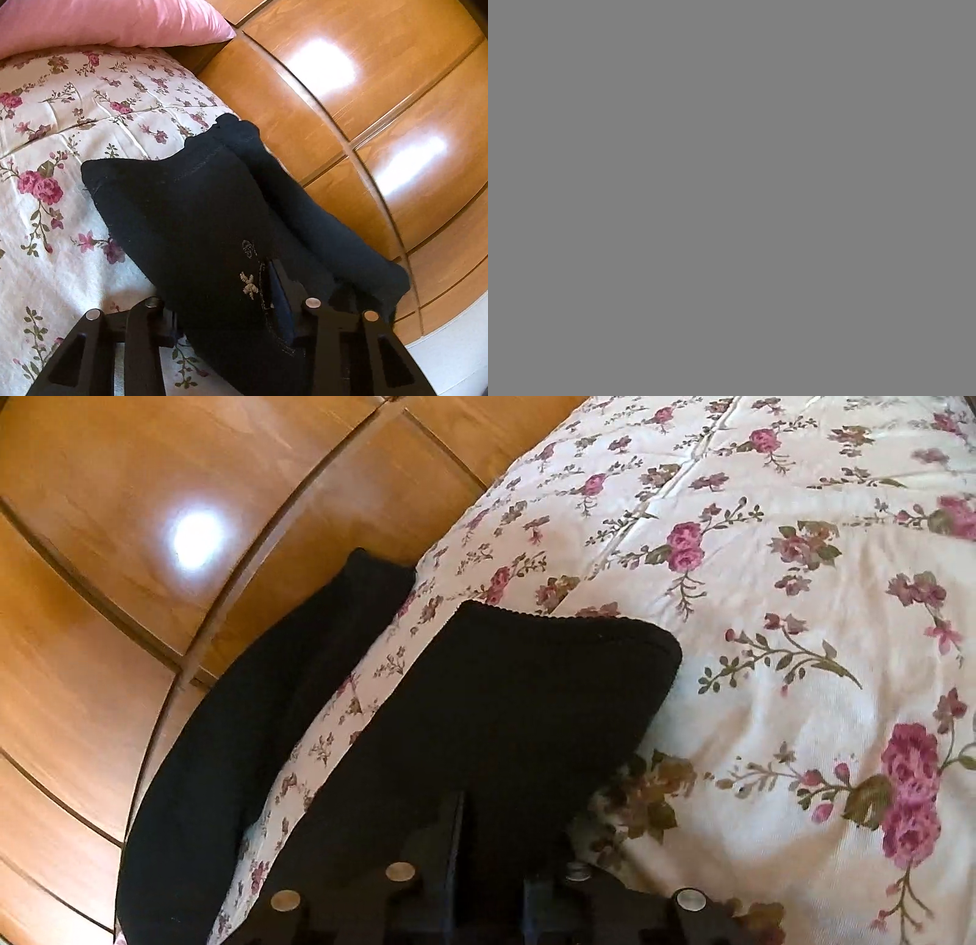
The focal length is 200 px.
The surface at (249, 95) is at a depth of 42.2 cm.
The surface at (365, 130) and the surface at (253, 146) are 34.8 cm apart.
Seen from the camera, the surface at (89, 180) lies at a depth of 8.5 cm.
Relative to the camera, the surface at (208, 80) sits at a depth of 42.6 cm.
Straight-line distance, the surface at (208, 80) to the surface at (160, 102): 27.3 cm.
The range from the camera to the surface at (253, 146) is 19.3 cm.
